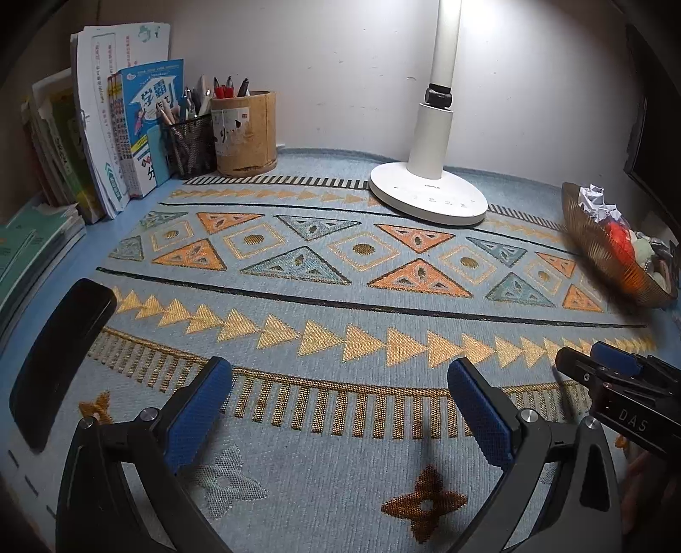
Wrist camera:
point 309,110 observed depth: 34 cm
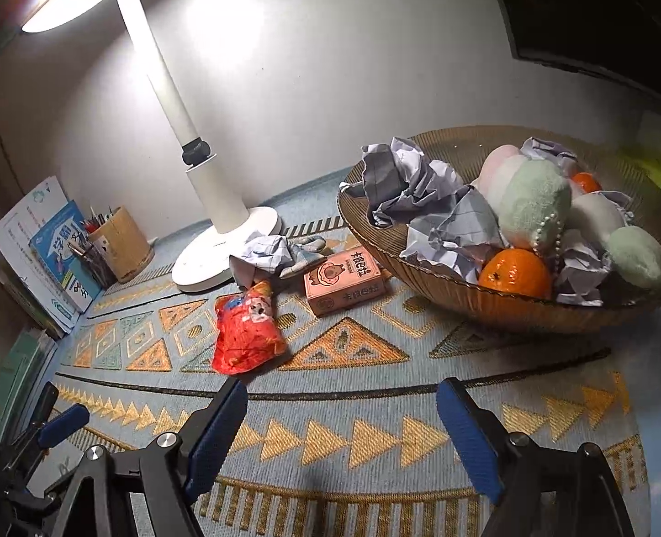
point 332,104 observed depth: 31 cm
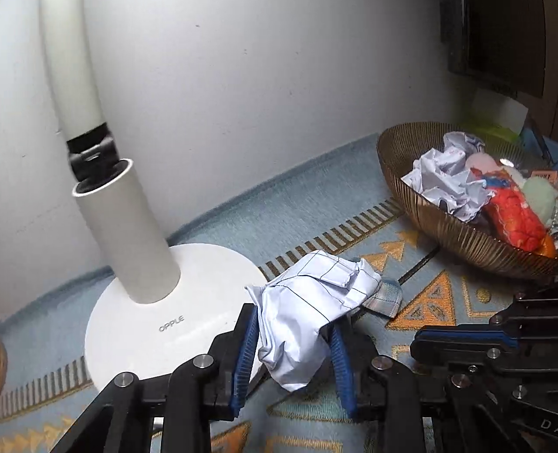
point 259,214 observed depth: 29 cm
